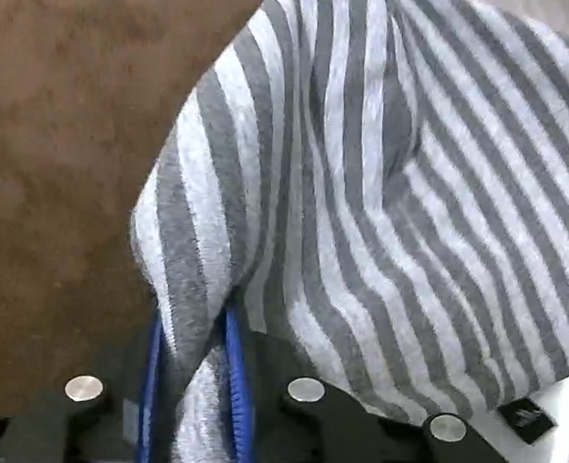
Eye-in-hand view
Compute the depth of the striped grey shirt located at column 412, row 216 in camera coordinates. (in inches) Use a full sentence.
Answer:
The estimated depth of the striped grey shirt located at column 412, row 216 from the camera is 6.7 in.
Compute the depth of the spot at pixel column 512, row 242 in camera coordinates. (in inches) Use a full sentence.
Answer:
The estimated depth of the spot at pixel column 512, row 242 from the camera is 6.8 in.
Compute the depth of the spot at pixel column 1, row 80 in camera coordinates. (in inches) Use a full sentence.
Answer:
The estimated depth of the spot at pixel column 1, row 80 from the camera is 9.3 in.
Compute the depth of the spot at pixel column 148, row 80 in camera coordinates. (in inches) Use a full sentence.
Answer:
The estimated depth of the spot at pixel column 148, row 80 from the camera is 9.9 in.
Compute the depth of the spot at pixel column 224, row 386 in camera coordinates. (in inches) Use a full sentence.
Answer:
The estimated depth of the spot at pixel column 224, row 386 from the camera is 4.0 in.
Compute the depth of the spot at pixel column 105, row 405 in camera coordinates. (in inches) Use a full sentence.
Answer:
The estimated depth of the spot at pixel column 105, row 405 from the camera is 2.9 in.
